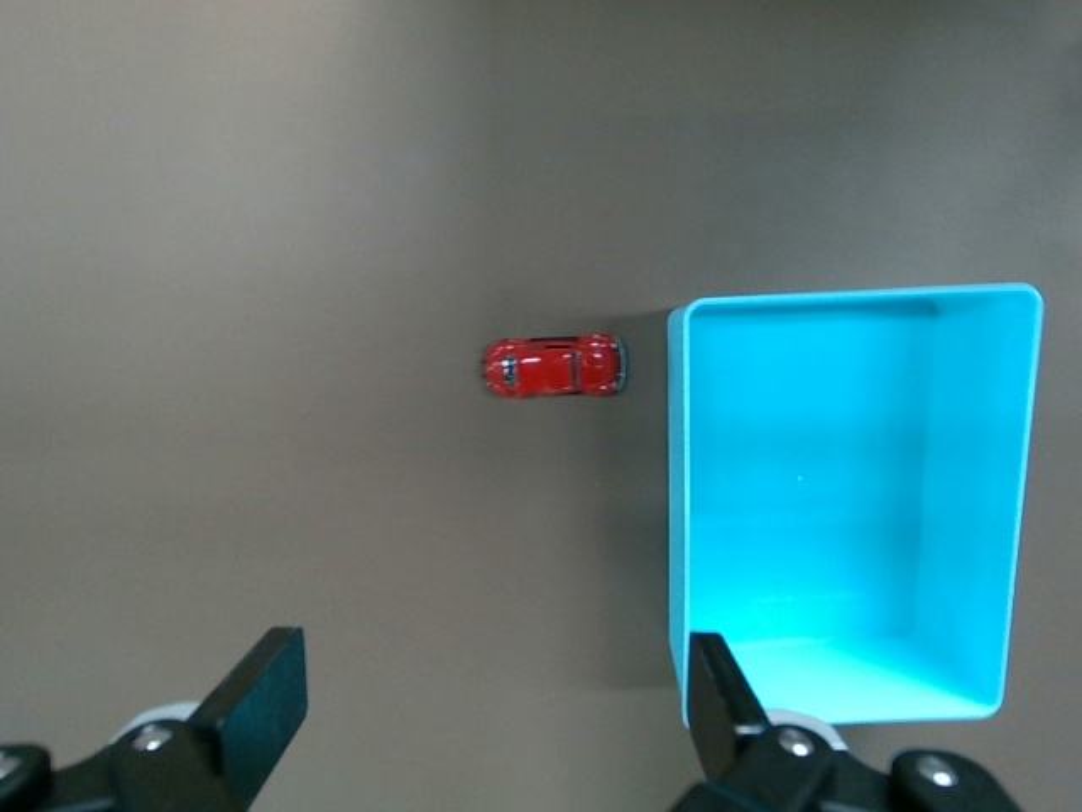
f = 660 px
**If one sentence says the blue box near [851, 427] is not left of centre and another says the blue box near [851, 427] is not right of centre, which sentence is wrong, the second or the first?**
the second

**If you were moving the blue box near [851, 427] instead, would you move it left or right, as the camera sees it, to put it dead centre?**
left

